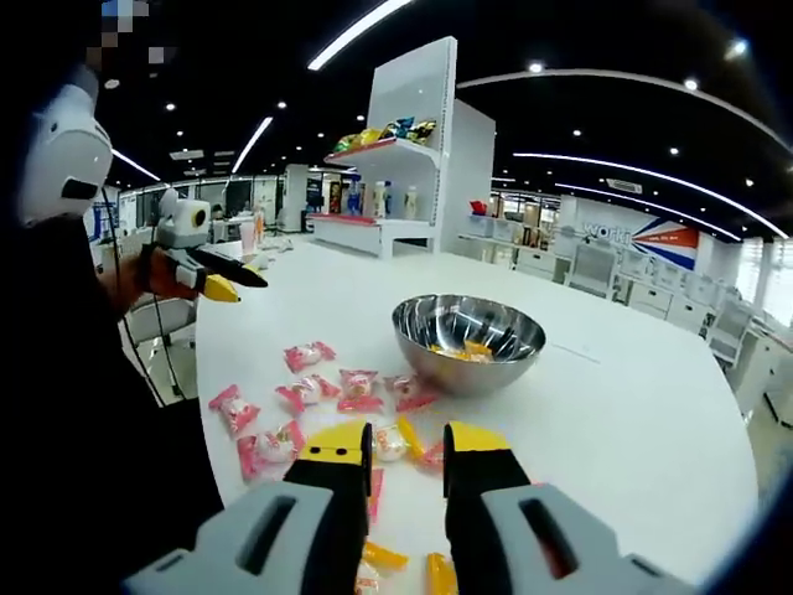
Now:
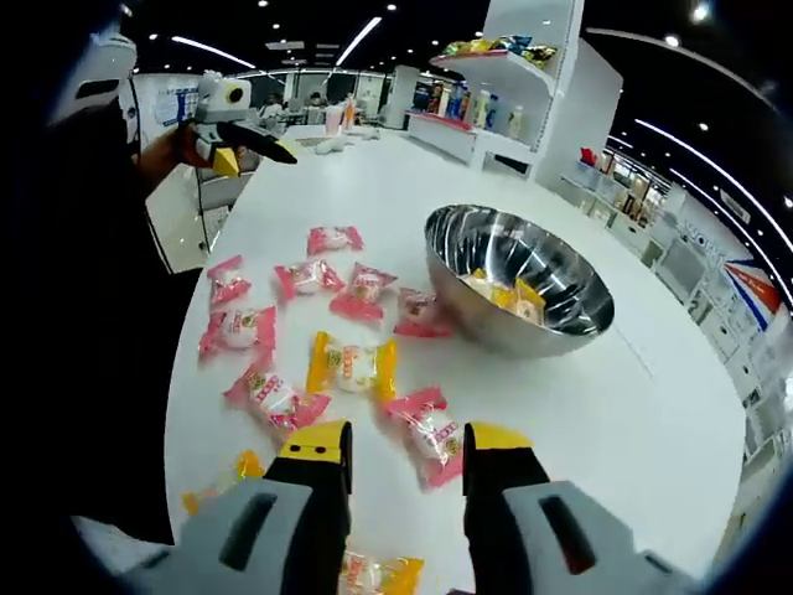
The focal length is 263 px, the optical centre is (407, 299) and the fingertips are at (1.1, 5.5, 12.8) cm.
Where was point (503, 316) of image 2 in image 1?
[472, 366]
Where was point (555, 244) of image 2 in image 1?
[486, 306]
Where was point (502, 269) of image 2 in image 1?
[451, 338]
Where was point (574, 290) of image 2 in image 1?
[510, 331]
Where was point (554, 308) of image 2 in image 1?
[500, 350]
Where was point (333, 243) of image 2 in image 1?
[311, 358]
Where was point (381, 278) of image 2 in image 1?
[367, 375]
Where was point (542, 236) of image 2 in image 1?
[474, 303]
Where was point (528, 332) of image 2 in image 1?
[493, 370]
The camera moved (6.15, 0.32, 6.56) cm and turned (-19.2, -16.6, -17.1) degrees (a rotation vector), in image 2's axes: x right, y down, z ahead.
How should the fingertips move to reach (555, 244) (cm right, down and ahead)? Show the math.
Match in image 1: (486, 306)
Lens distortion: too large to triangulate
Depth ~ 27.2 cm
Right of the camera ~ 17.6 cm
Down from the camera ~ -6.5 cm
Offset = (right, down, depth) - fingertips = (17.6, -6.5, 27.2) - (1.1, 5.5, 12.8) = (16.5, -12.0, 14.4) cm
Would closing now pinch that exact spot? no
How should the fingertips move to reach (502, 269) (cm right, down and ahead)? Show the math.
Match in image 1: (451, 338)
Lens distortion: too large to triangulate
Depth ~ 28.6 cm
Right of the camera ~ 10.9 cm
Down from the camera ~ -3.4 cm
Offset = (right, down, depth) - fingertips = (10.9, -3.4, 28.6) - (1.1, 5.5, 12.8) = (9.8, -8.9, 15.8) cm
Would closing now pinch that exact spot? no
